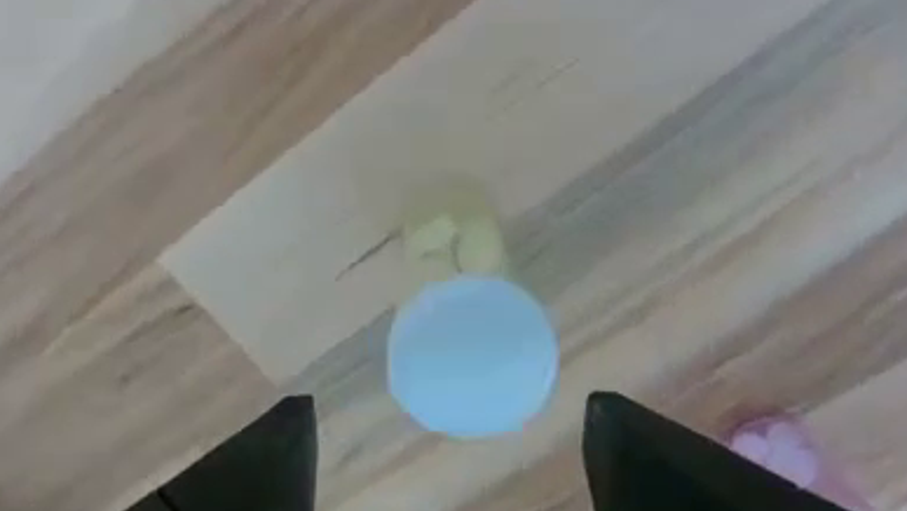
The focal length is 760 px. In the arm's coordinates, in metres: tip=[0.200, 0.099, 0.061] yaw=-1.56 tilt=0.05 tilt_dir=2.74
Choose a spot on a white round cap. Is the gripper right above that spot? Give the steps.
White round cap: pixel (495, 341)
Where the gripper would land: (445, 386)
Error right in the picture ≈ 0.008 m
Error up in the picture ≈ 0.008 m
Picture right, in the arm's axes = (cos(yaw), sin(yaw)) = (cos(-1.56), sin(-1.56)) = (0.011, -1.000)
Picture up, in the arm's axes = (-sin(yaw), cos(yaw)) = (1.000, 0.011)
Move = error right * picture right + error up * picture up = 0.008 * (0.011, -1.000) + 0.008 * (1.000, 0.011) = (0.008, -0.008) m
Target = tip + move = (0.200, 0.099) + (0.008, -0.008) = (0.208, 0.091) m
Distance to move = sqrt(0.008^2 + (-0.008)^2) = 0.011 m
Lined up (within 0.02 m)? 0.011 < 0.02, so yes
